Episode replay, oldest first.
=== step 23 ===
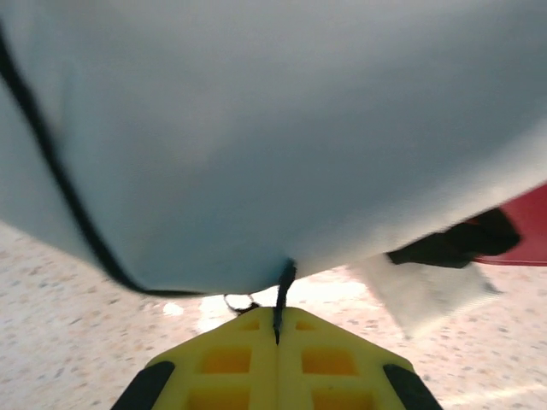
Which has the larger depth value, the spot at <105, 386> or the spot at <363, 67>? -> spot at <105, 386>
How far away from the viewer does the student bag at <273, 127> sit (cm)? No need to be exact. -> 16
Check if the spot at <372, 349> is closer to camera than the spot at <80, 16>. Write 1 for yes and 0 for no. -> 1
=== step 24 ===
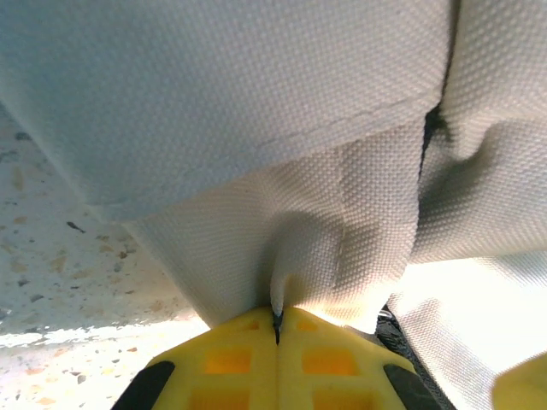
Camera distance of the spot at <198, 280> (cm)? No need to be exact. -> 7
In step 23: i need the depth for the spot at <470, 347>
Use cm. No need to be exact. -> 22
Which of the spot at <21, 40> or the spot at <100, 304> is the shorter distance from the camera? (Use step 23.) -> spot at <21, 40>
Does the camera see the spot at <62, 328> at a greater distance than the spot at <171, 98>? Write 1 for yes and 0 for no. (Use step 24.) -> 1
